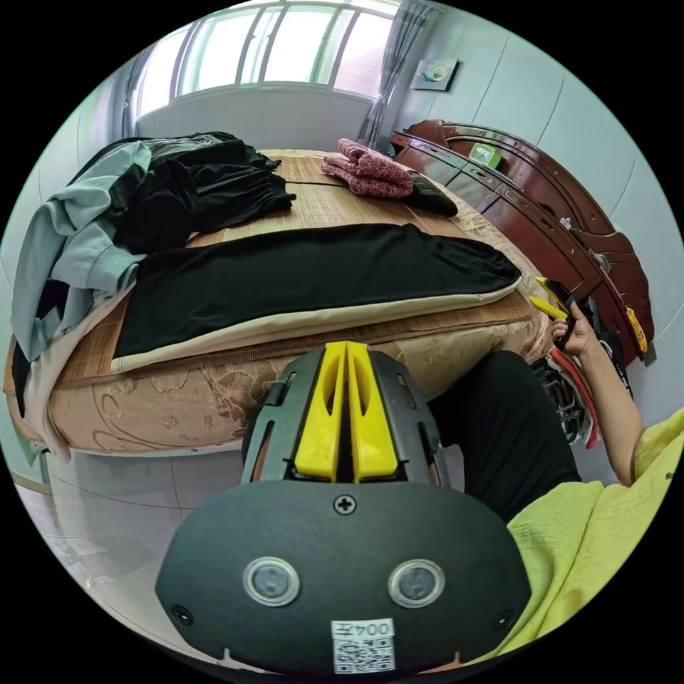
**Question:** How far from the camera would you say pixel (189, 296) is (millimeters)?
**Answer:** About 377 millimetres

**Question:** Work out which of pixel (199, 376) and pixel (486, 286) is closer to the camera.
**Answer:** Pixel (199, 376)

**Question:** Are the camera and pixel (421, 382) separated by more than 1000 millimetres?
**Answer:** No

**Question:** how far is pixel (226, 353) from pixel (486, 286) in real life
I need it in millimeters.
**Answer:** About 864 millimetres

